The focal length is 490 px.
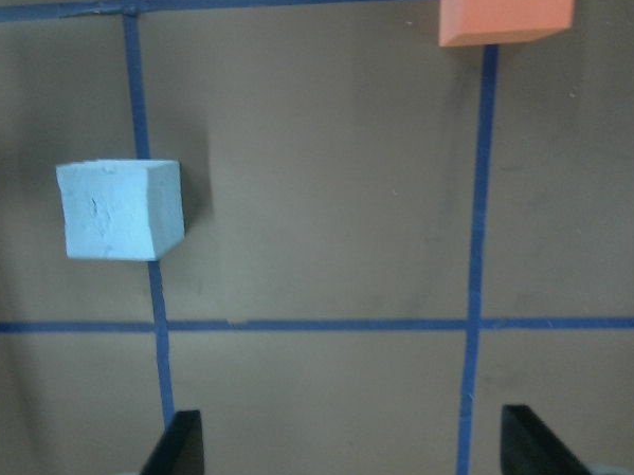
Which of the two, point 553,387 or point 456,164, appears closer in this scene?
point 456,164

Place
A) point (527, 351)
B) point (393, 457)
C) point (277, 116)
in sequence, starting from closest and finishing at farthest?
1. point (277, 116)
2. point (527, 351)
3. point (393, 457)

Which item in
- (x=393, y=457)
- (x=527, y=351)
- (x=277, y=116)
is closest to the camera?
(x=277, y=116)

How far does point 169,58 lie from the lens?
0.342 metres

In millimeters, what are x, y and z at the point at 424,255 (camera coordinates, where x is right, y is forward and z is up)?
(80, 366, -13)

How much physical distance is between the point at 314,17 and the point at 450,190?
15.1 cm

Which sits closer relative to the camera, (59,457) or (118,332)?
(118,332)

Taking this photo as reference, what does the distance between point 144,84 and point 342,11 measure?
0.146 meters

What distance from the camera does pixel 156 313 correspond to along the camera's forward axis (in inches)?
15.40

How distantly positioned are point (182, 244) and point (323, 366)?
5.78 inches

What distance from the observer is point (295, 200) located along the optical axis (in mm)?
361

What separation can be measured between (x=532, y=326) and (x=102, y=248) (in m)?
0.314

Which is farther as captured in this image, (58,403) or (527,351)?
(58,403)

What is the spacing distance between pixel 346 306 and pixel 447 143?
0.463 feet

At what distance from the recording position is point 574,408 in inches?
15.35

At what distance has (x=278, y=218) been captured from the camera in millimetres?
366

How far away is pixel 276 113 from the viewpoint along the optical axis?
0.347m

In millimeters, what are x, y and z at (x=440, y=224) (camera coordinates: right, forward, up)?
(90, 359, 9)

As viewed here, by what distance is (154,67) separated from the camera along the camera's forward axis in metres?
0.344

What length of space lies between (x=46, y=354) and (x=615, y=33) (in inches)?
19.17

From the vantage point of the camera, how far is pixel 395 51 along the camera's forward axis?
0.332m

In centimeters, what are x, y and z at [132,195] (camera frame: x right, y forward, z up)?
(-11.5, 30.8, 2.7)

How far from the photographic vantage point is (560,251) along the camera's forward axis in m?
0.359
